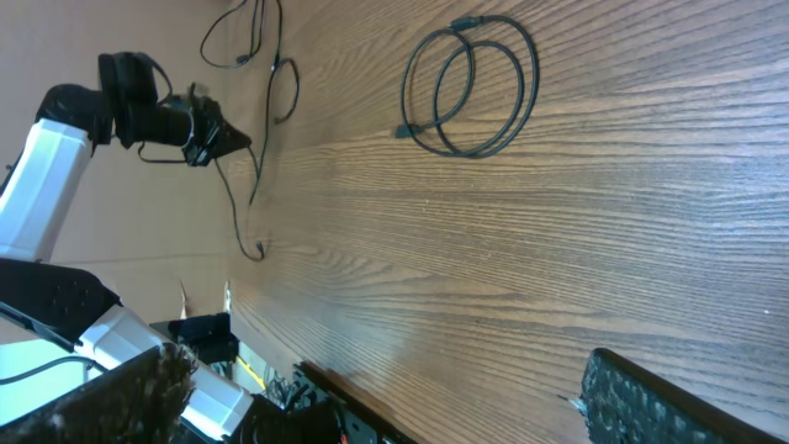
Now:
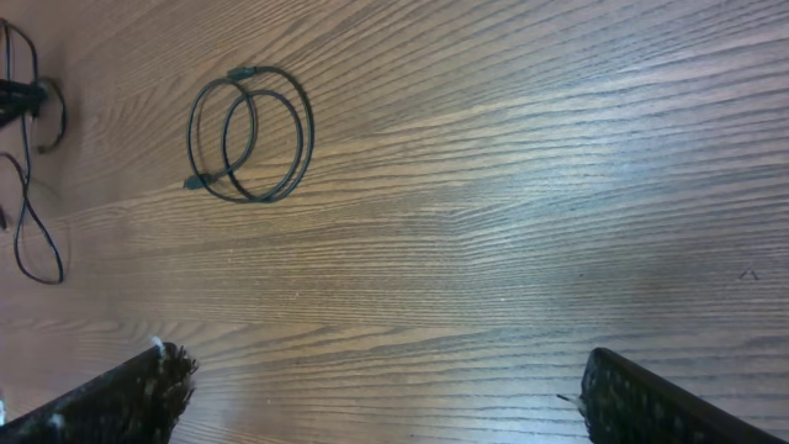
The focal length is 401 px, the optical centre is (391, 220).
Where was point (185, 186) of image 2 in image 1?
[392, 135]
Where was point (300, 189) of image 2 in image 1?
[511, 148]
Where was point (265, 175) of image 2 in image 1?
[475, 130]
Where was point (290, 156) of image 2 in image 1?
[506, 112]
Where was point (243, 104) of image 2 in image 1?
[462, 55]
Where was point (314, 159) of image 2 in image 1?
[534, 117]
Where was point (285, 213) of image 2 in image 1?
[490, 172]
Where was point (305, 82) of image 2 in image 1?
[536, 31]
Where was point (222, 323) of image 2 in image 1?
[408, 268]
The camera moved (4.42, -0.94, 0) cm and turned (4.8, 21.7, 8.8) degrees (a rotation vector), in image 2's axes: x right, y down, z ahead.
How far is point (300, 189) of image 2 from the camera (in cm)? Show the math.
Same point in image 1: (511, 148)
Lens distortion: small
Without the rotation = (511, 148) rotated by (-4.8, -21.7, -8.8) degrees = (346, 179)
Shift in x = 346 - 300 = 46 px
Pixels from centre = 346 - 391 = -45 px
Depth = (focal length · move right - pixels from centre · move ahead) / shift = (401 · 4.42 - (-45) · 0) / 46 = (1772.42 - 0) / 46 = 1772.42 / 46 = 38.5 cm
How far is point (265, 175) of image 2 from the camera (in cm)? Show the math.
Same point in image 1: (475, 130)
Lens distortion: small
Without the rotation = (475, 130) rotated by (-4.8, -21.7, -8.8) degrees = (310, 165)
Shift in x = 310 - 265 = 45 px
Pixels from centre = 310 - 391 = -81 px
Depth = (focal length · move right - pixels from centre · move ahead) / shift = (401 · 4.42 - (-81) · 0) / 45 = (1772.42 - 0) / 45 = 1772.42 / 45 = 39.4 cm
